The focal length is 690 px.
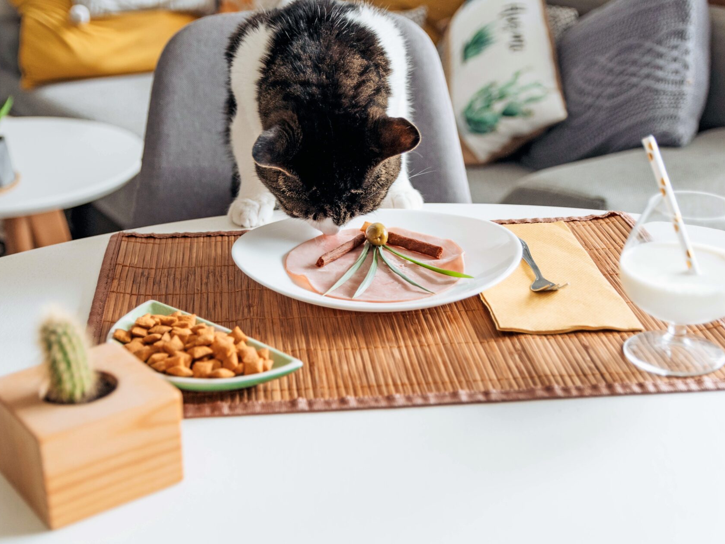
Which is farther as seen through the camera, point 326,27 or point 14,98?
point 14,98

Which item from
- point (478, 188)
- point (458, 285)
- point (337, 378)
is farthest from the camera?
point (478, 188)

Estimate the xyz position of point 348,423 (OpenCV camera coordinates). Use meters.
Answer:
(-0.01, 0.14, 0.63)

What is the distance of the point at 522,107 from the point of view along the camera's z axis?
2103 mm

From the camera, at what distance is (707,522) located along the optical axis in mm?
530

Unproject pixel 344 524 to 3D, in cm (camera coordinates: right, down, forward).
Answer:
(-1, 19, 52)

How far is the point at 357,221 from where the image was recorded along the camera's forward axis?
1.08 metres

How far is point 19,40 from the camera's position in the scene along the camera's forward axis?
2.96m

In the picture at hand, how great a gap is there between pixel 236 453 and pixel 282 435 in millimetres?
45

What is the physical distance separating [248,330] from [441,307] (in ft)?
0.76

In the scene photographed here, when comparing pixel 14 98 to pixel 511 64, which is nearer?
pixel 511 64

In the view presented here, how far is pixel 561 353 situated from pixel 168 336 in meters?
0.41

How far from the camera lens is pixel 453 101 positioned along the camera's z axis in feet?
7.27

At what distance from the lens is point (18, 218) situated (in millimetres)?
1849

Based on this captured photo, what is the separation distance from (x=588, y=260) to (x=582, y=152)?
1.20 m

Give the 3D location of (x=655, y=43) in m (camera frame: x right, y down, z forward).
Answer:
(0.77, -0.60, 1.85)

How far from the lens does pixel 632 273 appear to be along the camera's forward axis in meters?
0.69

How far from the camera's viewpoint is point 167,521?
52cm

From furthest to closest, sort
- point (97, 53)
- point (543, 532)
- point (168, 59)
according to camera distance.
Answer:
point (97, 53) > point (168, 59) > point (543, 532)

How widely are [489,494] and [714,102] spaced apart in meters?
1.85

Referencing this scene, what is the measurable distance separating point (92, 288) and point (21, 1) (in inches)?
98.7

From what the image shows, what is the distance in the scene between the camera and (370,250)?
902mm

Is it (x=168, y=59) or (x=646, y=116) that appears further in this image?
(x=646, y=116)
